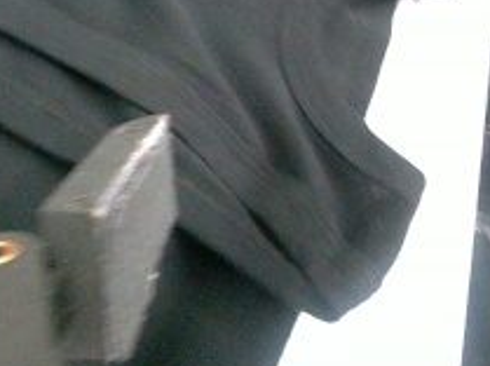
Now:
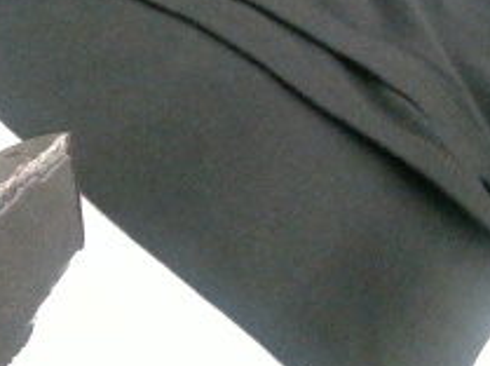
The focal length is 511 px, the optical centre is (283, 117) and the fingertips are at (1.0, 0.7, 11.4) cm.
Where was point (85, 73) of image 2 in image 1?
out of view
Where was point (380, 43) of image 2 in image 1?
[119, 43]
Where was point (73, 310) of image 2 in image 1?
out of view
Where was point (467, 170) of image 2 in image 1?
[231, 201]
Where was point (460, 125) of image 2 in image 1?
[224, 139]
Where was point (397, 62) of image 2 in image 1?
[140, 68]
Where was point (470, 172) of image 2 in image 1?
[234, 203]
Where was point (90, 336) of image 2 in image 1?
out of view
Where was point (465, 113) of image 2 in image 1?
[229, 123]
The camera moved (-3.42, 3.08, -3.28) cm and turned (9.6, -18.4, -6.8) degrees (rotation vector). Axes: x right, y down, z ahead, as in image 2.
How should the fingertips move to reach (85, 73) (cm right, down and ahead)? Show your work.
Same point in image 1: out of view, so can't triangulate
Depth by eye ≈ 17.1 cm
Right of the camera = (x − centre x) × depth ÷ focal length = (85 − 283) × 17.1 ÷ 511 = -6.6 cm
Down from the camera = (y − centre y) × depth ÷ focal length = (73 − 117) × 17.1 ÷ 511 = -1.5 cm
From the fingertips = (right, down, depth) − fingertips = (-6.6, -1.5, 17.1) − (1.0, 0.7, 11.4) = (-7.6, -2.2, 5.7) cm
If I closed now, would that point be between the fingertips? no
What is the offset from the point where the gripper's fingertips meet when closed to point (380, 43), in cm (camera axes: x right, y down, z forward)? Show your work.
Same point in image 1: (119, 43)
Lens distortion: small
Without the rotation = (119, 43) rotated by (-9.6, 18.4, 6.8) degrees = (294, 123)
Parallax in x = 294 − 380 = -86 px
Pixels from centre = 294 − 283 = 11 px
Depth = (focal length × move right − pixels from centre × move ahead) ÷ parallax = (511 × (-3.42) − 11 × (-3.28)) ÷ (-86) = (-1747.62 − (-36.08)) ÷ (-86) = -1711.54 ÷ (-86) = 19.9 cm
Right of the camera = (x − centre x) × depth ÷ focal length = (380 − 283) × 19.9 ÷ 511 = 3.8 cm
Down from the camera = (y − centre y) × depth ÷ focal length = (43 − 117) × 19.9 ÷ 511 = -2.9 cm
From the fingertips = (right, down, depth) − fingertips = (3.8, -2.9, 19.9) − (1.0, 0.7, 11.4) = (2.8, -3.6, 8.5) cm
If I closed now, would that point be between the fingertips? no
